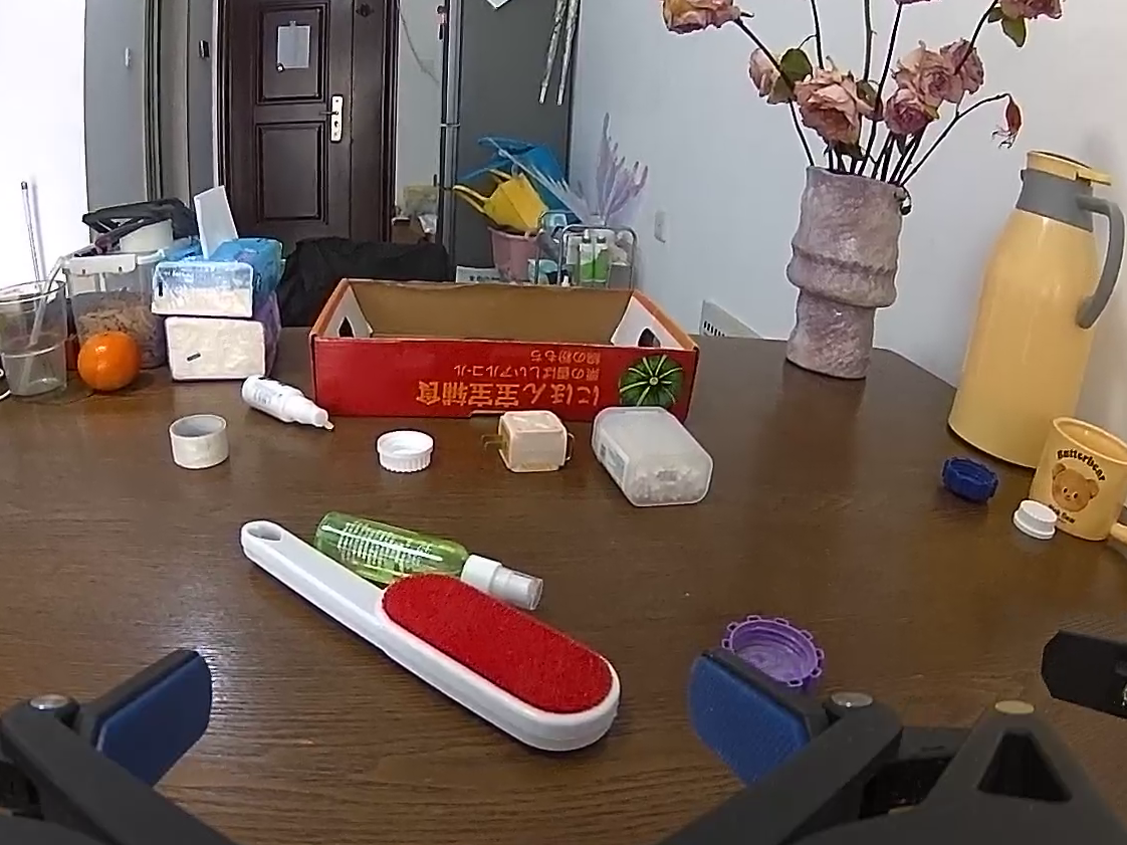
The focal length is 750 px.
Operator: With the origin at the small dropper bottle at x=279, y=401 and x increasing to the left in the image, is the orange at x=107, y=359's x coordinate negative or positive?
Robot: positive
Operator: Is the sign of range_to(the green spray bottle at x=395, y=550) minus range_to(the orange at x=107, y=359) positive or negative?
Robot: negative
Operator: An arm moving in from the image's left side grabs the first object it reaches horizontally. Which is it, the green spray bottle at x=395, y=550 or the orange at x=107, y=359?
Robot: the orange
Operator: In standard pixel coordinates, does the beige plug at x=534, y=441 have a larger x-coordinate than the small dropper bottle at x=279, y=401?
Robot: yes
